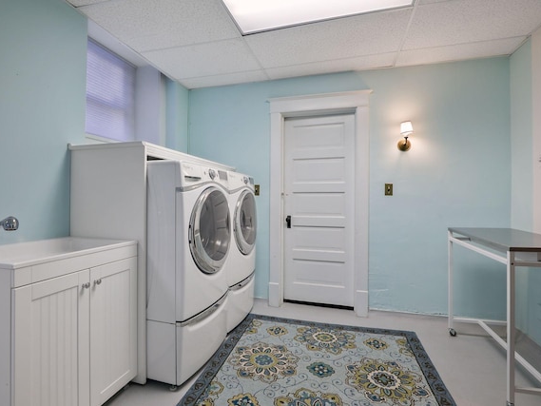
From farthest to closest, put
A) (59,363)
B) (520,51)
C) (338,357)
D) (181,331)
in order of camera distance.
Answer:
(520,51), (338,357), (181,331), (59,363)

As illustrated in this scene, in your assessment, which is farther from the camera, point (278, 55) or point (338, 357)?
point (278, 55)

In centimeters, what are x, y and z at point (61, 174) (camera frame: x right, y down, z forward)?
(-135, -18, 166)

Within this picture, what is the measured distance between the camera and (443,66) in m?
2.45

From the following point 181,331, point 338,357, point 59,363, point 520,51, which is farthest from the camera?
point 520,51

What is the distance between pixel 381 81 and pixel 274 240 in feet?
6.14

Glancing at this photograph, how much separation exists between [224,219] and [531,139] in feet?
8.03

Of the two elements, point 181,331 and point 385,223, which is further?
point 385,223

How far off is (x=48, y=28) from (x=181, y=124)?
1.39 metres

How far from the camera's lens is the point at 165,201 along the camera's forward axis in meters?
1.52

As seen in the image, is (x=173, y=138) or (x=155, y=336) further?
(x=173, y=138)

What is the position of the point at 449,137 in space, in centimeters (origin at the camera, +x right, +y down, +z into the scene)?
(162, -60, 245)

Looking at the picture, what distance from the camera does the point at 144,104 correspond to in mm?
2782

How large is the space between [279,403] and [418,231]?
1905mm

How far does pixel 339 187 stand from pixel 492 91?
152cm

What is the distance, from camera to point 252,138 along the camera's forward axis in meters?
2.87

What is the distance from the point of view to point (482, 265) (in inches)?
93.5

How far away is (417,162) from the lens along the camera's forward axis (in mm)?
2501

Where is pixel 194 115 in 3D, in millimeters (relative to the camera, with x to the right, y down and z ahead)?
(-885, -1012, 3028)

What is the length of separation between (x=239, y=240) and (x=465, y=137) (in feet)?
7.27

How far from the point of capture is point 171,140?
2837 millimetres

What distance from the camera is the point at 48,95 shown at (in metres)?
1.60

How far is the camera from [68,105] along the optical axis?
1.73m
